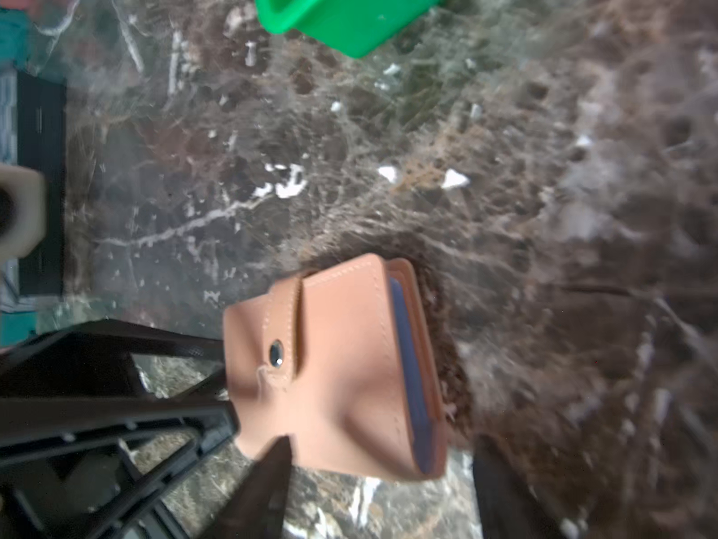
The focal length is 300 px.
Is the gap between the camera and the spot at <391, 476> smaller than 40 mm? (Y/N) N.
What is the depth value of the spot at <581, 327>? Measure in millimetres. 86 mm.
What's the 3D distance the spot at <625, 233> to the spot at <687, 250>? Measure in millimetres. 13 mm.
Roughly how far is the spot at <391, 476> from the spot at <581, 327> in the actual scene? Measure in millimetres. 72 mm.
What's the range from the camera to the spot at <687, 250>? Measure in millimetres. 72 mm.
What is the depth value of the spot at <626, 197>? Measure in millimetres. 79 mm.
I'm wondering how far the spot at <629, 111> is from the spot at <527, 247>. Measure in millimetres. 42 mm.
